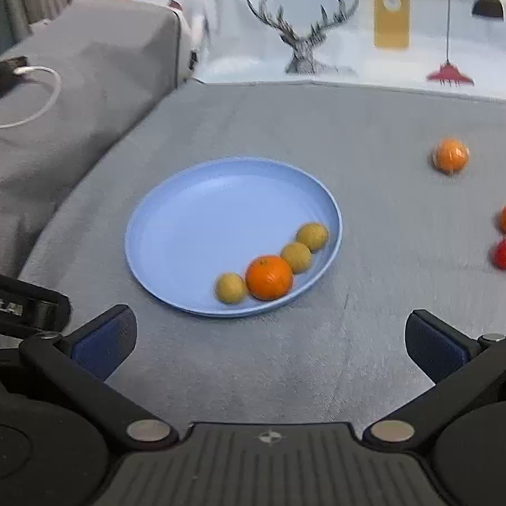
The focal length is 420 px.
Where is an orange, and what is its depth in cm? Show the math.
Position in the image: (268, 276)
Endpoints: (245, 277), (292, 277)
Span in pixels = 292 - 245 = 47 px
Real span: about 3.8 cm
Depth = focal length * real span / span in pixels = 420 * 3.8 / 47 = 34.0 cm
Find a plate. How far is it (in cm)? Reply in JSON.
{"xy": [215, 215], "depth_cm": 40.9}
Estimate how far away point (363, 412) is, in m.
0.26
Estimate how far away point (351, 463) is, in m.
0.05
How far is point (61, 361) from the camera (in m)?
0.07
